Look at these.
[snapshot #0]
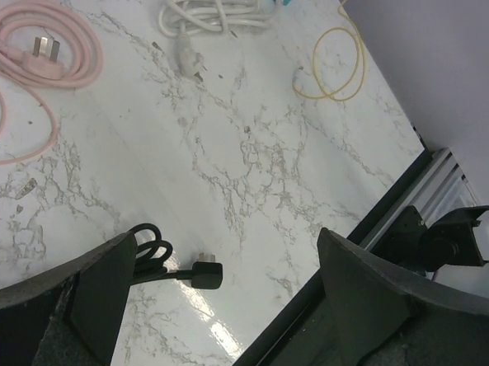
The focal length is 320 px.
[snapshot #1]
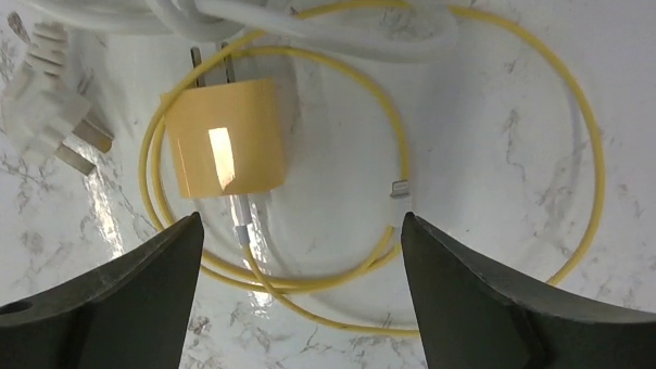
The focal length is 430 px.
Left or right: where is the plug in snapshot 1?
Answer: left
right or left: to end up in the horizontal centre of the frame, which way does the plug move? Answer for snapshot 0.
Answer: right
